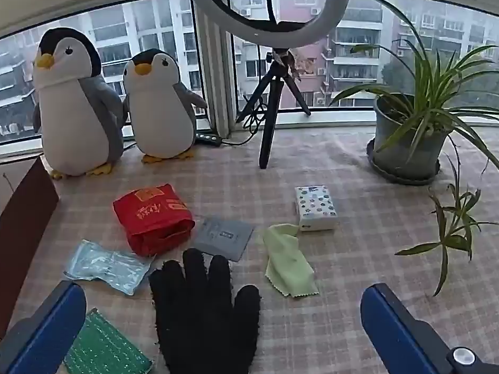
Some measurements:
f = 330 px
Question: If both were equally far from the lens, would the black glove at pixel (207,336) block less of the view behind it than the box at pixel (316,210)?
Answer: no

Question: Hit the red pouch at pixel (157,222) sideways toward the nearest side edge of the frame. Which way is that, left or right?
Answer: left

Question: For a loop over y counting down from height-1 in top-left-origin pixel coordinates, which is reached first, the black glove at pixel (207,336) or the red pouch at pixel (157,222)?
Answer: the black glove

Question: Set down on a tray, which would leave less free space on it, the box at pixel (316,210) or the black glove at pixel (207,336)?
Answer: the black glove

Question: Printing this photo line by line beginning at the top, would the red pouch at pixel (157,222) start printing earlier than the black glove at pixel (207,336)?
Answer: yes

